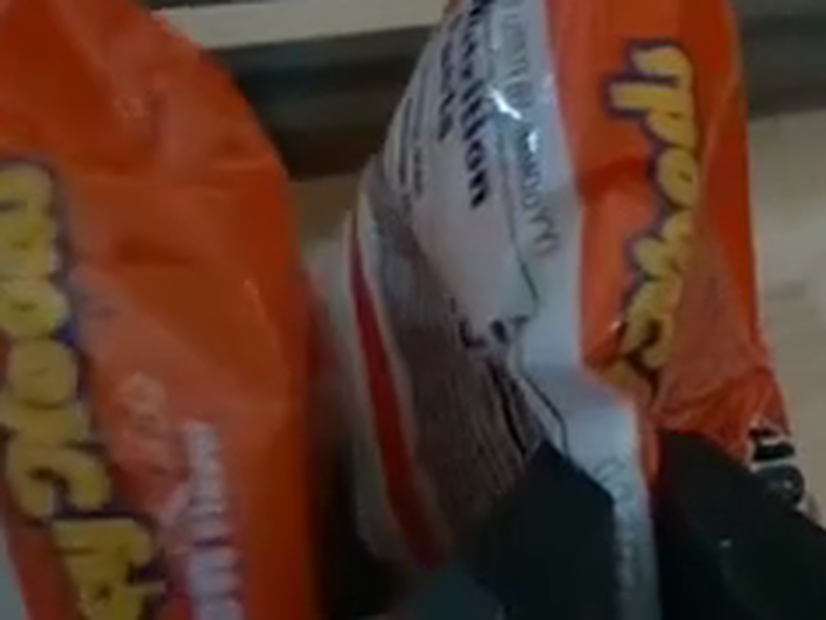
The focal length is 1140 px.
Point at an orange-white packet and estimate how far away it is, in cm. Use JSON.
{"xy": [537, 267], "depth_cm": 9.8}
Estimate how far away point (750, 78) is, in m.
0.238
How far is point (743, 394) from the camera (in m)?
0.112
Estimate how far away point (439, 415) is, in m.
0.115
